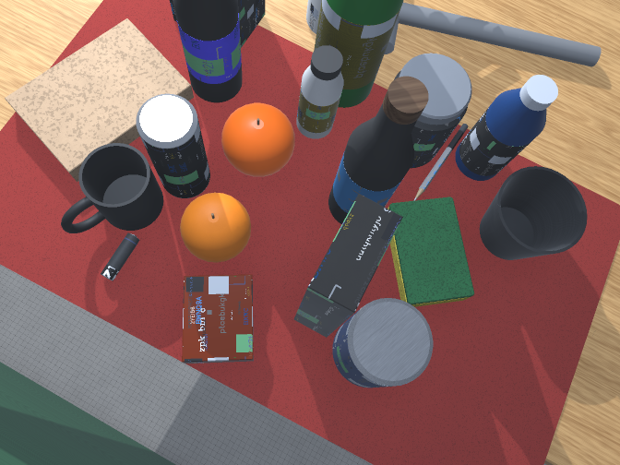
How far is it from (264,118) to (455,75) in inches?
7.60

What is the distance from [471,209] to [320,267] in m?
0.285

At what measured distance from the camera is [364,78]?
0.592 meters

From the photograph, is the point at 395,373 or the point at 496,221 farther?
the point at 496,221

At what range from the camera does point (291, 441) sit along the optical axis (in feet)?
4.436

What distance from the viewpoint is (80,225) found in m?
0.547

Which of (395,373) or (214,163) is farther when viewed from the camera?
(214,163)

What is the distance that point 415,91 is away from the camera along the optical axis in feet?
1.285

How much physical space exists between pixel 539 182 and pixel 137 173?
427 mm

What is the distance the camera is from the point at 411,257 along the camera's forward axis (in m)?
0.568

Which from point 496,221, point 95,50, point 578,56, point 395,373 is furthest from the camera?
point 578,56

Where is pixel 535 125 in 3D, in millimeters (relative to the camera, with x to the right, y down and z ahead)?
(216, -102, 520)

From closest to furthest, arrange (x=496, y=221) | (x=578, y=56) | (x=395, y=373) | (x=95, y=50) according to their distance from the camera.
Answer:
1. (x=395, y=373)
2. (x=496, y=221)
3. (x=95, y=50)
4. (x=578, y=56)

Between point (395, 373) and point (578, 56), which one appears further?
point (578, 56)

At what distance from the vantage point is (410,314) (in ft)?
1.536

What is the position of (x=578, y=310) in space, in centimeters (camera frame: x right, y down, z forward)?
(29.4, 8.6, 59.8)

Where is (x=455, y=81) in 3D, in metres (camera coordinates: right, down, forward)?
(0.141, -0.147, 0.530)

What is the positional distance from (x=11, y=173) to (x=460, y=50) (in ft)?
1.787

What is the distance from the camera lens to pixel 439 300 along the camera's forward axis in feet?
1.831

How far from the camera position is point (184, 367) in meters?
1.380

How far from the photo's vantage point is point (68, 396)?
1.338 meters

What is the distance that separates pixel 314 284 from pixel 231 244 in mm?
155

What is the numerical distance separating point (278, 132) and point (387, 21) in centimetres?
14.8
